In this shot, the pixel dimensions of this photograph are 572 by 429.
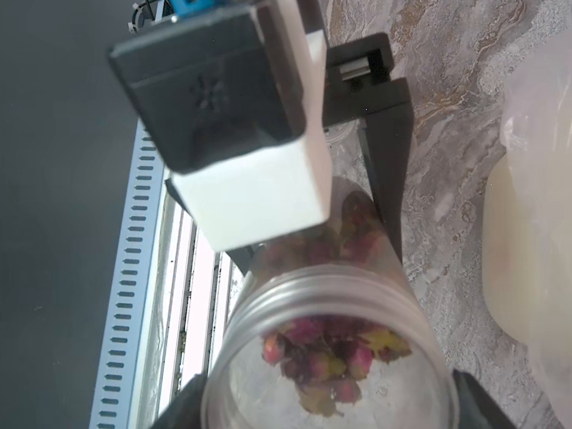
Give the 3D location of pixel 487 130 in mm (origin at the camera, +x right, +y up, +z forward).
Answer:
(225, 87, 371)

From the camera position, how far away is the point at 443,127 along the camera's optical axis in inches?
14.99

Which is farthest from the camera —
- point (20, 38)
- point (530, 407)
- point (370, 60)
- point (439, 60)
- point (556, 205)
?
point (20, 38)

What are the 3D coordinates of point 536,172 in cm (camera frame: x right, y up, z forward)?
(13.9, 2.1, 18.2)

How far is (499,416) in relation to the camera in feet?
0.240

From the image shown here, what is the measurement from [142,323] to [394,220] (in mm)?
337

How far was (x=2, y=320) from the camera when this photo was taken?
0.437 m

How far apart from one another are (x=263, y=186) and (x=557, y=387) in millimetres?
169

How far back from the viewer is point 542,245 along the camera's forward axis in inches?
6.95

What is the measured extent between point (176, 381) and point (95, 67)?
362 mm

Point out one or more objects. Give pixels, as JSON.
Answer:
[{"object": "moldy dried flower tea", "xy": [330, 353]}]

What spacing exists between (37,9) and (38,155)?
0.626 feet

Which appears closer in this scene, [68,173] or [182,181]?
[182,181]

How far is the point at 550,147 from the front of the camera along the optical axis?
0.169m

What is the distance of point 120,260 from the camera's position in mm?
424

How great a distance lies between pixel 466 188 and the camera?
367 millimetres

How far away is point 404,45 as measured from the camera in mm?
402

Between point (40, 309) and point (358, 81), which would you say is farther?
point (40, 309)
